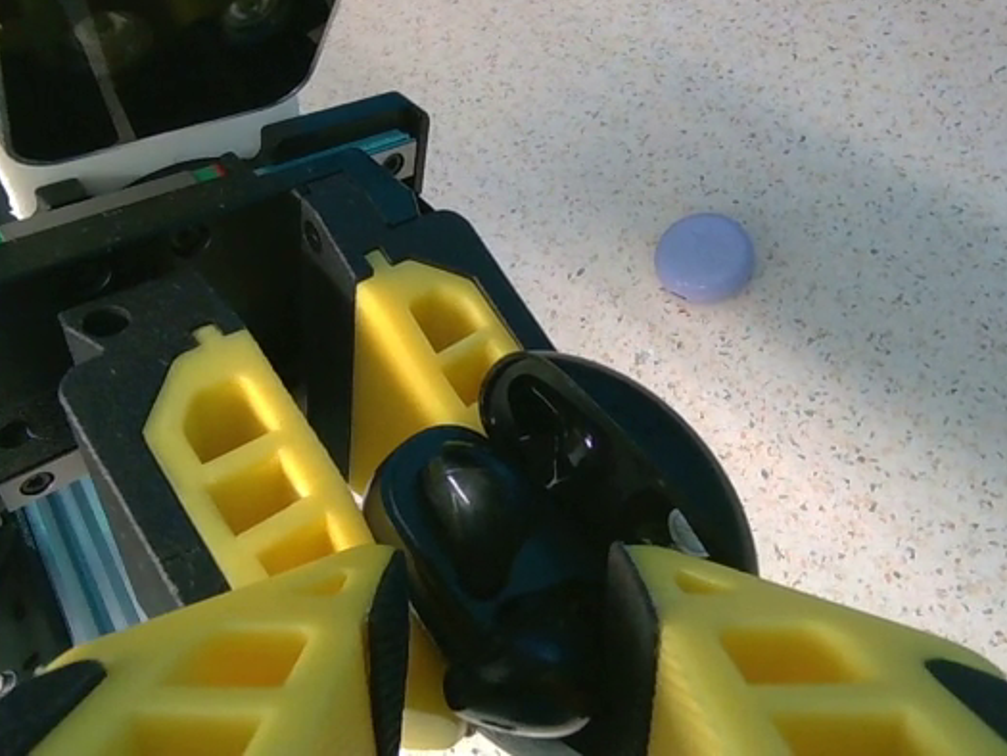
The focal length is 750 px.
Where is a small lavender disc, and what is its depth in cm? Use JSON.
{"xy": [704, 256], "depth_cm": 37.6}
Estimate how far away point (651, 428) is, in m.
0.099
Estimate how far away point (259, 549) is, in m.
0.096
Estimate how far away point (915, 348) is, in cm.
33.9
